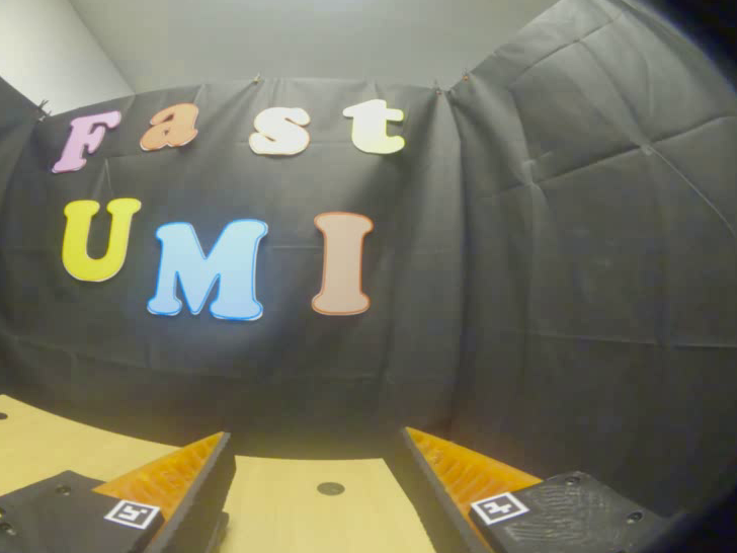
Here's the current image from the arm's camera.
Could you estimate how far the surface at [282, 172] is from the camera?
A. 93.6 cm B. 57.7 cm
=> A
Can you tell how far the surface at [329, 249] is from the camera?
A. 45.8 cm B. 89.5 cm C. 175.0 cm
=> B
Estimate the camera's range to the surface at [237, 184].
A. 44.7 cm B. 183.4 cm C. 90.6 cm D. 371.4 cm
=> C
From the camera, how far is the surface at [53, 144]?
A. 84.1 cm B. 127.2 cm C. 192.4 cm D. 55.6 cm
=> A
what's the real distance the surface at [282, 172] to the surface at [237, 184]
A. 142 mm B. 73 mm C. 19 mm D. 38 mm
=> A
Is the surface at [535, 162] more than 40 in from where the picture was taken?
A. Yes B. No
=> B
